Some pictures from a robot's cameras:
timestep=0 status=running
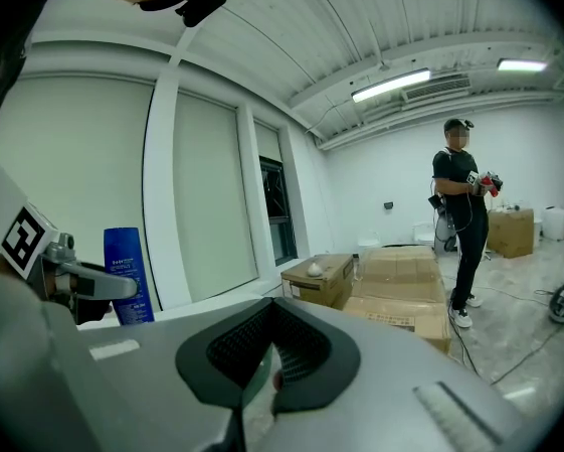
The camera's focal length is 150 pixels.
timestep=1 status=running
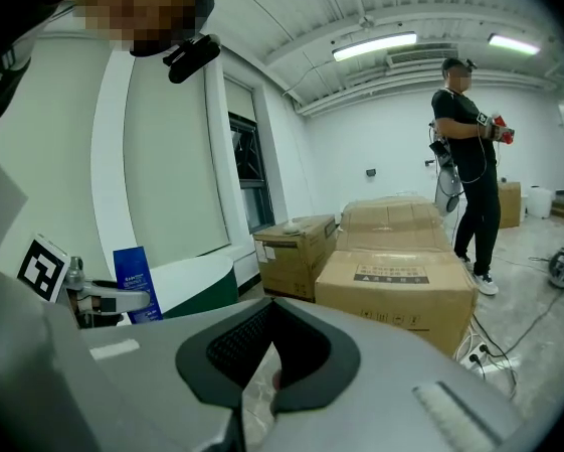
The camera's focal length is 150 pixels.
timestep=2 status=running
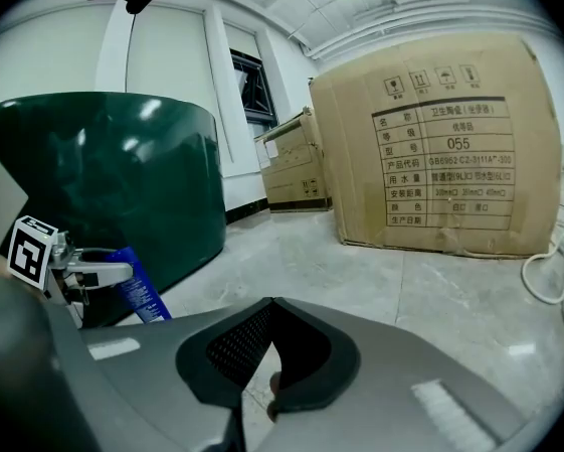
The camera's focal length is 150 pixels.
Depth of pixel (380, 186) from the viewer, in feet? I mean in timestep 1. 7.9
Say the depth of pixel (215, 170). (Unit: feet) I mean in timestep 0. 4.5
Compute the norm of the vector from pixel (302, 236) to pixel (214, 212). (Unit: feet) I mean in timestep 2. 1.0
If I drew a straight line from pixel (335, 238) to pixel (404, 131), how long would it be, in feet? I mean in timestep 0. 8.1
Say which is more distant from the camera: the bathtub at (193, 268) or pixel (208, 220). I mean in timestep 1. pixel (208, 220)
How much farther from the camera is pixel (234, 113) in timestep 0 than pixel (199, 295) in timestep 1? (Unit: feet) 3.9
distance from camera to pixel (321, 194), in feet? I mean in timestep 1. 9.7
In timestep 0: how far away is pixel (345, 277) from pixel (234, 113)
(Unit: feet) 7.4
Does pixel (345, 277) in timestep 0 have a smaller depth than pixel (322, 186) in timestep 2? no
